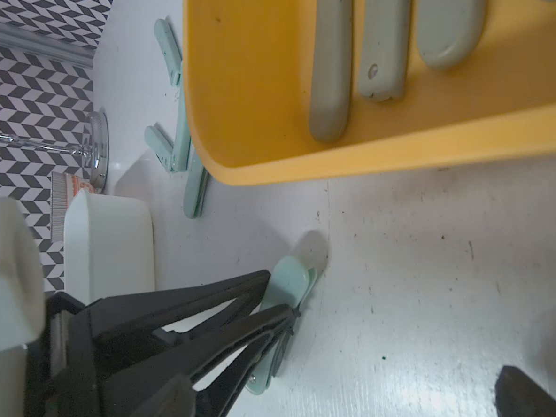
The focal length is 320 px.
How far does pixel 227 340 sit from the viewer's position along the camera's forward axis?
14.8 cm

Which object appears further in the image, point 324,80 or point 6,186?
point 6,186

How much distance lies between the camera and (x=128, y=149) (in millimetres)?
451

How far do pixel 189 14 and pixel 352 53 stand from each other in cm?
7.6

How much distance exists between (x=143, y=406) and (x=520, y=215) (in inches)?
4.62

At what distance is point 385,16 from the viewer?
12.8 centimetres

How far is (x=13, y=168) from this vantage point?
2.457 feet

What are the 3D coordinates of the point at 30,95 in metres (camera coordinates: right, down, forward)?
(-0.530, -0.230, 0.745)

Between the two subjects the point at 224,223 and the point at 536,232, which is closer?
the point at 536,232

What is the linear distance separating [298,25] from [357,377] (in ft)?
0.562

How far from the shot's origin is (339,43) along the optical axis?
0.148 meters

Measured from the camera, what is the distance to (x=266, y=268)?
0.194m

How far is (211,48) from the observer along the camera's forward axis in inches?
5.86

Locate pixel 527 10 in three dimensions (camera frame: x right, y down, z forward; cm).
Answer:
(8.1, -6.0, 9.3)

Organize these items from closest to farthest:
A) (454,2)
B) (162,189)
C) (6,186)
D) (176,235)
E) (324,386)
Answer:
1. (454,2)
2. (324,386)
3. (176,235)
4. (162,189)
5. (6,186)

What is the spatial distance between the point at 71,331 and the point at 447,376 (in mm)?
155

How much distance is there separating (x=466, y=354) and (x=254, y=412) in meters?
0.145

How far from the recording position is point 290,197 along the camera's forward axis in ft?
0.578

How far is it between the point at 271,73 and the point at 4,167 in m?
0.814

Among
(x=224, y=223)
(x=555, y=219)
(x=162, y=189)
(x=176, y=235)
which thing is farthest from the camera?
(x=162, y=189)

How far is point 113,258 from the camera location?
1.176ft

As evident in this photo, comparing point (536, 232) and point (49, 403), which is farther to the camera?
point (49, 403)

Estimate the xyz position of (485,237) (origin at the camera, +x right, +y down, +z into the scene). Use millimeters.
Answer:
(70, 9, 98)
